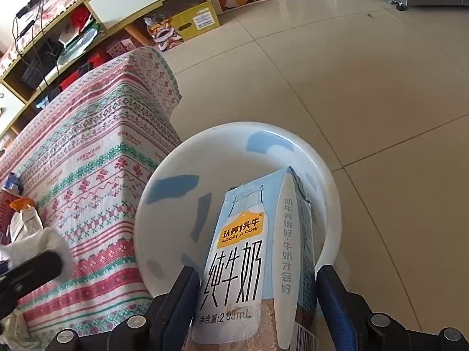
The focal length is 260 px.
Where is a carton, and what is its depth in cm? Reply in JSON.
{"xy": [251, 335], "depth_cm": 8.3}
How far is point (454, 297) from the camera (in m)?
0.380
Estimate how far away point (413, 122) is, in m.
0.530
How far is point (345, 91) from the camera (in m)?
0.602
